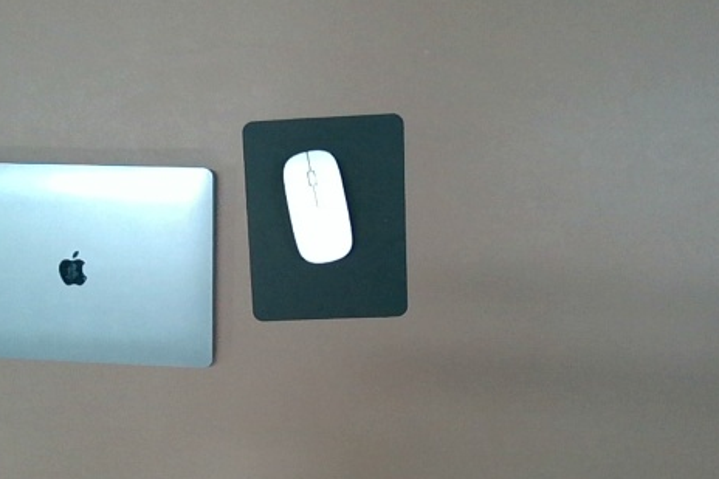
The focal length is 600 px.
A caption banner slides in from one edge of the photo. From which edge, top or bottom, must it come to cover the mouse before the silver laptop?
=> Top.
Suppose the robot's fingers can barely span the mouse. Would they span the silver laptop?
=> No.
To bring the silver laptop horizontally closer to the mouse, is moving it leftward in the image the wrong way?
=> Yes.
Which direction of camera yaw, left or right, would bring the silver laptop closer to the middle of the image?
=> Left.
